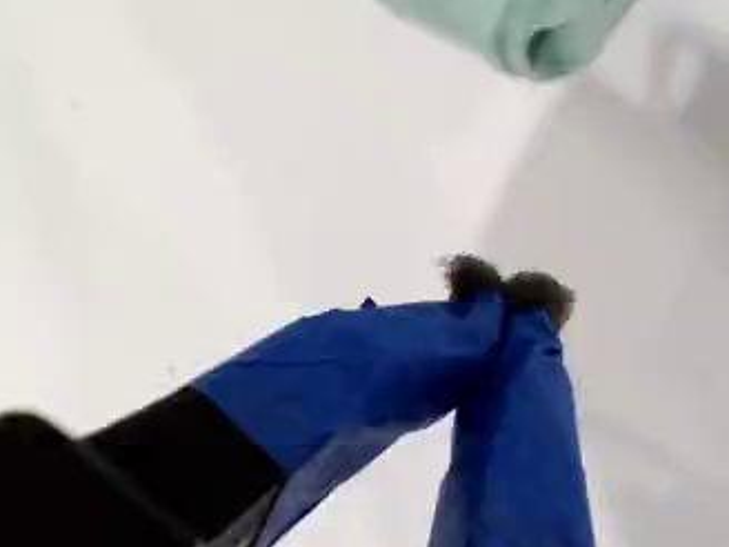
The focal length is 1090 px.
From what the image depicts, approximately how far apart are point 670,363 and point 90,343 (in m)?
0.20

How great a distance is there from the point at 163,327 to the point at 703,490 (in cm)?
16.9

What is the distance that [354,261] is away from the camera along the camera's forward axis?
0.28 metres

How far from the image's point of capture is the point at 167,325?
1.062 feet

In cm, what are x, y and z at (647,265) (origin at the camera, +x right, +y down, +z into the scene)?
(5.9, -0.2, 22.3)

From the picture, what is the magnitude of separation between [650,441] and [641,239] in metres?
0.04

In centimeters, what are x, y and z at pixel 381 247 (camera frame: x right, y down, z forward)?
(0.4, -0.6, 26.9)

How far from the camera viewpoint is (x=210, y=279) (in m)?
0.31

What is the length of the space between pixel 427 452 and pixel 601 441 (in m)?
0.06

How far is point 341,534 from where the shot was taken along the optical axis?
11.72 inches

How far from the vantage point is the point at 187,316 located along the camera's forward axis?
0.32 metres

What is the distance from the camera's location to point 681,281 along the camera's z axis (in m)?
0.22

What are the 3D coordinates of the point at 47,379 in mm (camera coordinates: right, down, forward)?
(-102, 35, 366)

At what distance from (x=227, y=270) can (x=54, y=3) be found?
0.09 metres

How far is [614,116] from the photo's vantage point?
22.2cm

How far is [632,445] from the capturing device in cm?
22.9

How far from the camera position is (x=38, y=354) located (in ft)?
1.20
